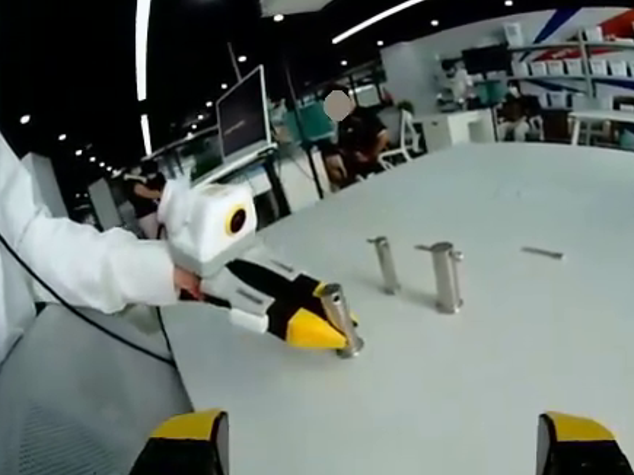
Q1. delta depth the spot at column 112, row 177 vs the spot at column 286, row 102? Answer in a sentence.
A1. The gap is 2231 millimetres.

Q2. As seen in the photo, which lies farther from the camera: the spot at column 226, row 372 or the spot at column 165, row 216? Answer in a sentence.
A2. It would be the spot at column 226, row 372.

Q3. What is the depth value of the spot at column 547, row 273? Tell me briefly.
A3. Roughly 255 millimetres.

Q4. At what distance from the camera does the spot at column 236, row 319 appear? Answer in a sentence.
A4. It's 241 millimetres away.

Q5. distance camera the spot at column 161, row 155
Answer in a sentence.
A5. I'd say 4659 millimetres.

